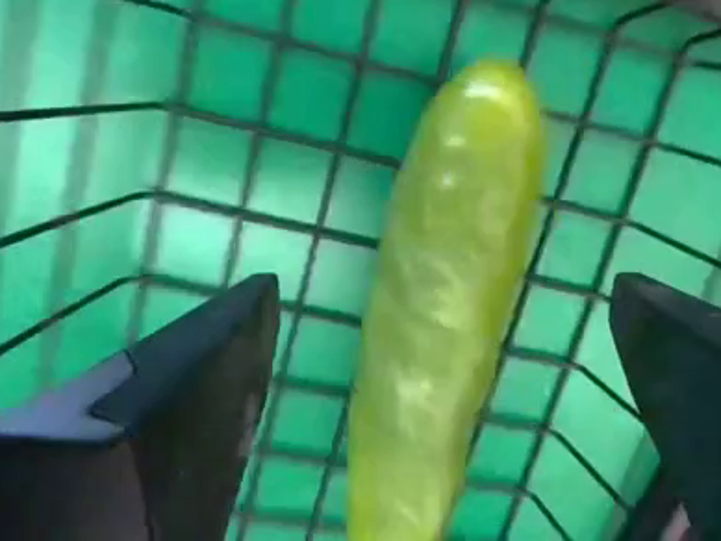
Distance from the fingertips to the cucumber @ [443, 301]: 2.5 inches.
